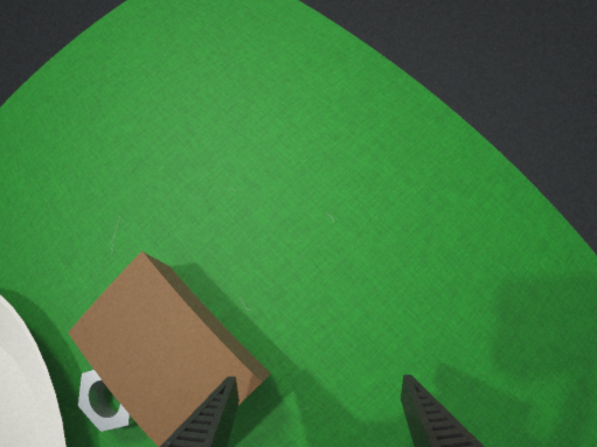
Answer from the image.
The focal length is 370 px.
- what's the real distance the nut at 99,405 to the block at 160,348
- about 68 mm
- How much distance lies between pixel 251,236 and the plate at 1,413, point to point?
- about 209 mm
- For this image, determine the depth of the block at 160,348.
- about 145 mm
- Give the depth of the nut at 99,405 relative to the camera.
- about 163 mm
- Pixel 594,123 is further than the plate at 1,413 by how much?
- about 947 mm
